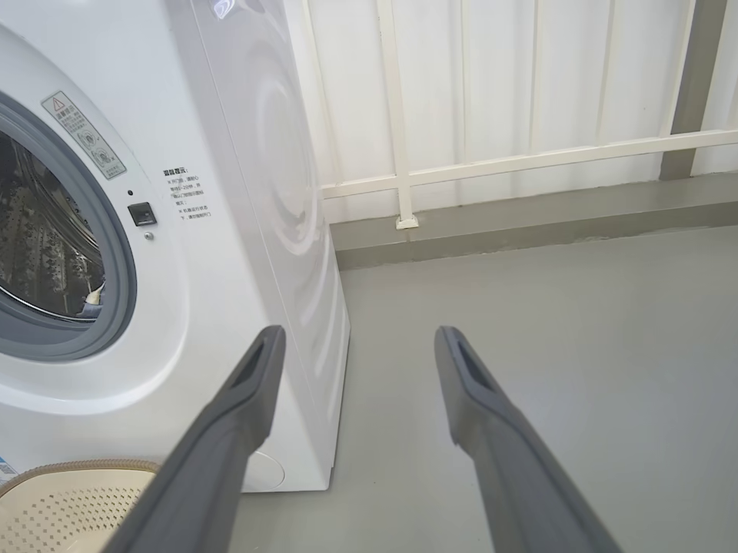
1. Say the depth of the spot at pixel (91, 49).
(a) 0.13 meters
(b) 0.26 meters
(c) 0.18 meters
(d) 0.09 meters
b
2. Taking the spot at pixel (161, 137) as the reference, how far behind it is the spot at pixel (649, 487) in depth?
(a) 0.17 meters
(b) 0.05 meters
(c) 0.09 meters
a
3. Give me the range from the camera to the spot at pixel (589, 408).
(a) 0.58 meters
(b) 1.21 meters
a
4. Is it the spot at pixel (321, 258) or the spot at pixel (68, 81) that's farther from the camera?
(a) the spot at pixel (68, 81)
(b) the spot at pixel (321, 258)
b
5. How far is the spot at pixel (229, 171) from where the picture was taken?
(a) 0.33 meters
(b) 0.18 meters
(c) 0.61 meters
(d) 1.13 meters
a
